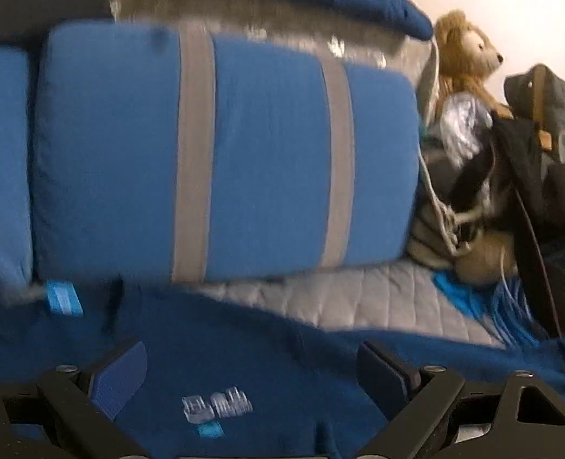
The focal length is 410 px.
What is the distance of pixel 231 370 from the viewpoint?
14.69 inches

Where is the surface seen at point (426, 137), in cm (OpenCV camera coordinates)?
(26.7, -17.2, 69.2)

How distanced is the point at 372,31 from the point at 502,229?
420 mm

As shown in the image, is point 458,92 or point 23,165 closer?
point 23,165

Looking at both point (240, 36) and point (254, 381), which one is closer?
point (254, 381)

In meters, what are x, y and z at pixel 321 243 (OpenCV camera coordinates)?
(0.055, 0.020, 0.564)

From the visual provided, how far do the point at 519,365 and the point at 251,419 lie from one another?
1.142 feet

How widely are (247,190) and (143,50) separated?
214mm

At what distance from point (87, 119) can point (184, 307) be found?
23.4 cm

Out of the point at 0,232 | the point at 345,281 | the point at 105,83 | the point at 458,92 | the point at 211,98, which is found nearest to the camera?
the point at 0,232

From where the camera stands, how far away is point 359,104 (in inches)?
22.22

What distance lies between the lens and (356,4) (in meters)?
0.575

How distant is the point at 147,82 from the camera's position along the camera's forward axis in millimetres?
414

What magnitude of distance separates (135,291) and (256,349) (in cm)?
14.4

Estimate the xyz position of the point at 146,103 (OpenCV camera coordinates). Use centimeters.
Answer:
(-15.0, -14.3, 41.5)

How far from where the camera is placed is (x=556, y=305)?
20.12 inches

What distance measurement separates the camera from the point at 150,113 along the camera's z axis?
418 millimetres

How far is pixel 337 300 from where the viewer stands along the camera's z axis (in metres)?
0.506

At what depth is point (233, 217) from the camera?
1.589 feet

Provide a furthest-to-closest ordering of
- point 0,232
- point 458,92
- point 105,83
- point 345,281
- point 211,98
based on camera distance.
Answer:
point 458,92
point 345,281
point 211,98
point 105,83
point 0,232

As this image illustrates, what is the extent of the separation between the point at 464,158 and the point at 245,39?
42.0 cm

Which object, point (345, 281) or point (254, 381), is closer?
point (254, 381)

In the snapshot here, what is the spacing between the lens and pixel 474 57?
2.770 ft
